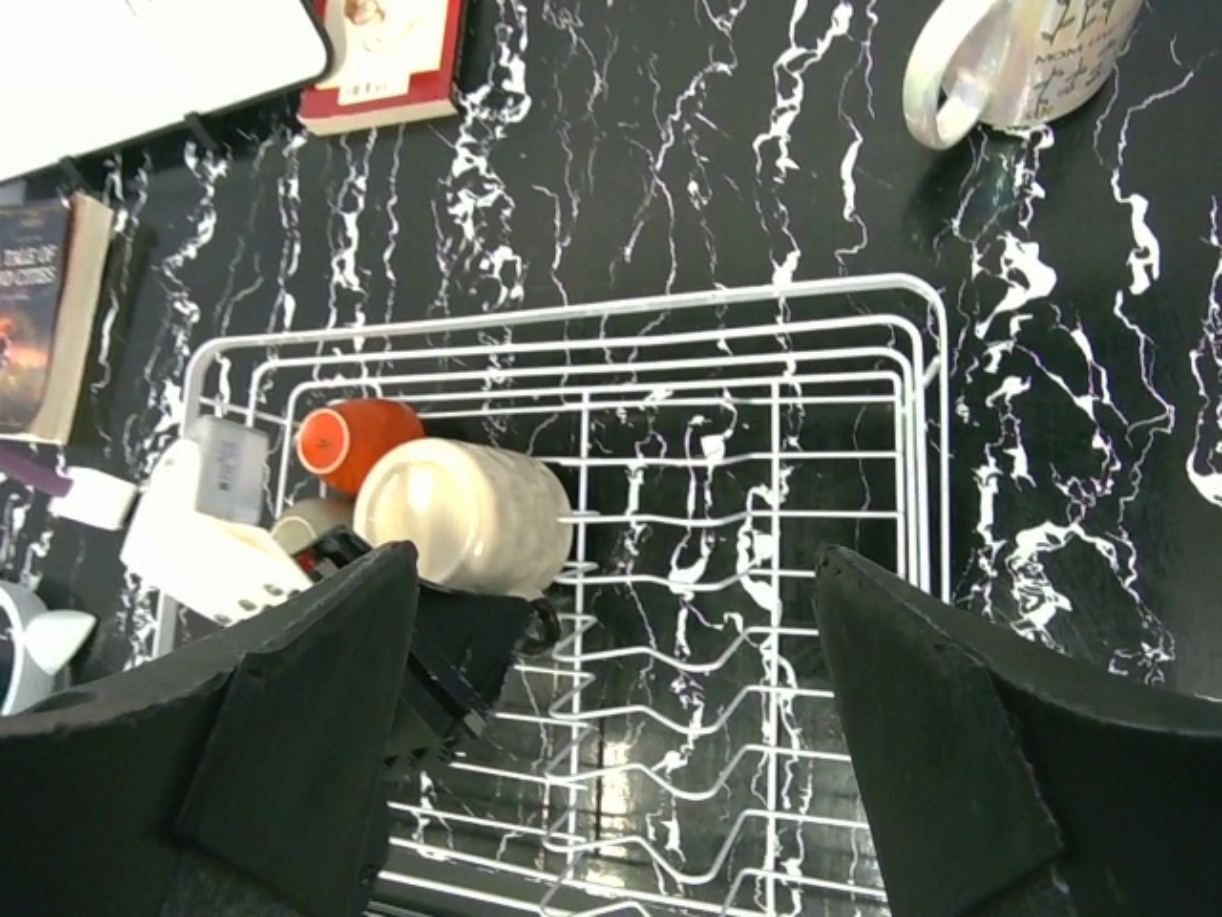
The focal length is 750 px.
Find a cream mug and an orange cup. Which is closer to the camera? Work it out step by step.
Cream mug: pixel (1012, 62), depth ≈ 34.9 cm
Orange cup: pixel (346, 438), depth ≈ 42.3 cm
Compare the depths: 34.9 < 42.3
Closer: cream mug
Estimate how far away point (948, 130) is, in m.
0.379
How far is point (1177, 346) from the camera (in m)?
0.360
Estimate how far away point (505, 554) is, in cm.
36.3
